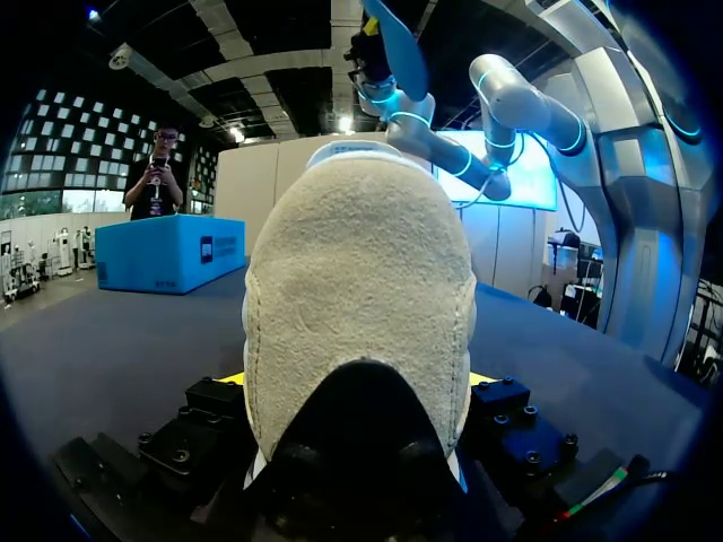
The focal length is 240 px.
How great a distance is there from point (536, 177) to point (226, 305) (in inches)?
82.81

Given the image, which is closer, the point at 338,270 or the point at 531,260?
the point at 338,270

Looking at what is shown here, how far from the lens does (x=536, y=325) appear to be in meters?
0.261

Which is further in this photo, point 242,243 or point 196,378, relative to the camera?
point 242,243

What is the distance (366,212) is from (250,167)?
2764mm

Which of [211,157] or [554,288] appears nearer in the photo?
[554,288]

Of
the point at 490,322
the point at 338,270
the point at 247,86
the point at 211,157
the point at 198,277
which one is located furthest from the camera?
the point at 211,157

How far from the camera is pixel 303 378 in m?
0.052

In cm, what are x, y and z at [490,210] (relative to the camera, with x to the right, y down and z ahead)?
(136.5, -68.6, 215.1)

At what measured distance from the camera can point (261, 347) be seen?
0.179 feet

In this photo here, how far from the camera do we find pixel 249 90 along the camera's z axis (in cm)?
308.2

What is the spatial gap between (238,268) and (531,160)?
6.900ft

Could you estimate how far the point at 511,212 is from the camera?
6.942 feet

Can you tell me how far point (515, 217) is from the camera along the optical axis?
211.5 cm

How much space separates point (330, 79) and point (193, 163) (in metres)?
3.818

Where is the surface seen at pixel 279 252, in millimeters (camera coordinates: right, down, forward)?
(-20, -6, 58)

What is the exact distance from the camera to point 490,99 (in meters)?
0.326

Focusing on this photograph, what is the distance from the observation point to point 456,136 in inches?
65.86

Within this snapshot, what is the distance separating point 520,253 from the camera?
2.174m

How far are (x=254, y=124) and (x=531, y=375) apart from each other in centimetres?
638.8

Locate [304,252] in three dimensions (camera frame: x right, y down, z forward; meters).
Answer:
(-0.013, -0.006, 0.057)

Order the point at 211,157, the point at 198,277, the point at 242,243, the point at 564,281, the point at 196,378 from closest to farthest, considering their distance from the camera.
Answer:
1. the point at 196,378
2. the point at 198,277
3. the point at 242,243
4. the point at 564,281
5. the point at 211,157

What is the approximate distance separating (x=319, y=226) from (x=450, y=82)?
14.231ft
